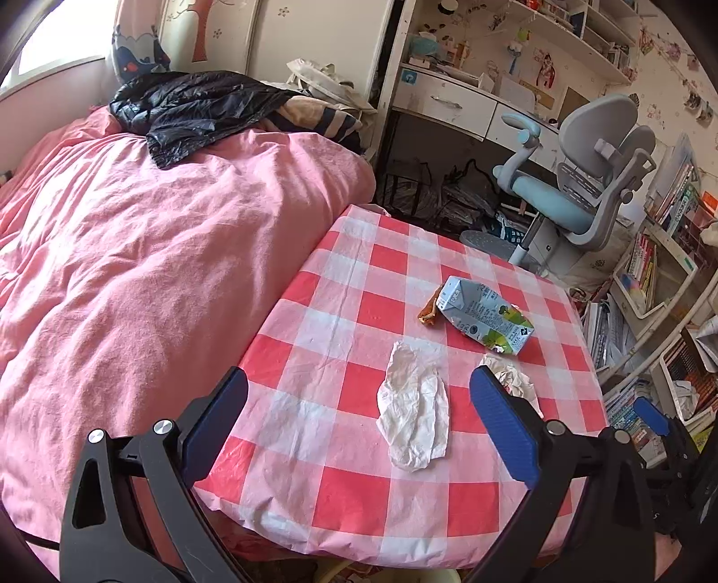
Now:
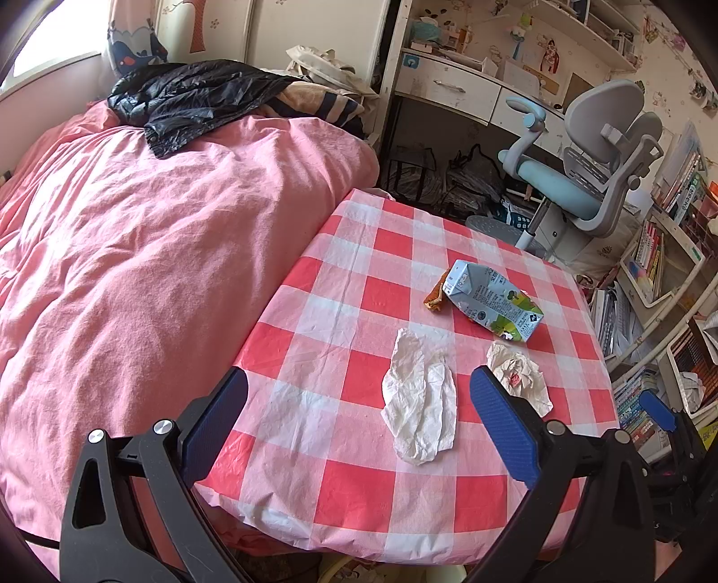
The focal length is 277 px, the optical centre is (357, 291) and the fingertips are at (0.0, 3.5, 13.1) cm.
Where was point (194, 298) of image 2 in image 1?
[197, 310]
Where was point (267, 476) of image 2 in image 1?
[267, 481]
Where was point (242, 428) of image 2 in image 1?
[243, 435]
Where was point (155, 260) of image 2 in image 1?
[158, 271]
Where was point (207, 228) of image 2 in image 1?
[209, 241]
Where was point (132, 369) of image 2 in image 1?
[136, 376]
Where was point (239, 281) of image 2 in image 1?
[240, 293]
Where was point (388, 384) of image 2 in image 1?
[383, 395]
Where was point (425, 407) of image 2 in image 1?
[419, 417]
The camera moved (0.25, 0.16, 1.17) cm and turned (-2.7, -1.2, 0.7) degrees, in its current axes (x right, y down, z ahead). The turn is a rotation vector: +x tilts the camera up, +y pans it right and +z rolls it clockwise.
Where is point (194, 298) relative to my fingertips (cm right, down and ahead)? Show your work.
Same point in image 1: (197, 310)
Lens distortion: noticeable, but triangulation still works here
Corrected for the turn = (197, 310) rotated by (2.7, 1.2, -0.7) degrees = (205, 299)
Shift in x = 205 - 194 = 11 px
Pixels from centre = 205 - 357 = -152 px
Depth = (focal length * move right - pixels from centre * move ahead) / shift = (277 * 0.25 - (-152) * 1.17) / 11 = (69.25 - (-177.84)) / 11 = 247.09 / 11 = 22.5 cm
Right of the camera: about -15.1 cm
Down from the camera: about 0.7 cm
Offset = (right, down, depth) - fingertips = (-15.1, 0.7, 22.5) - (0.0, 3.5, 13.1) = (-15.1, -2.8, 9.4) cm
Is that point where the fingertips would close? no
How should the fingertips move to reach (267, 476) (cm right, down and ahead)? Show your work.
Same point in image 1: (267, 481)
Lens distortion: too large to triangulate
Depth by eye: about 15.7 cm
Right of the camera: about -6.4 cm
Down from the camera: about 13.2 cm
Offset = (right, down, depth) - fingertips = (-6.4, 13.2, 15.7) - (0.0, 3.5, 13.1) = (-6.4, 9.7, 2.6) cm
Is that point where the fingertips would close? no
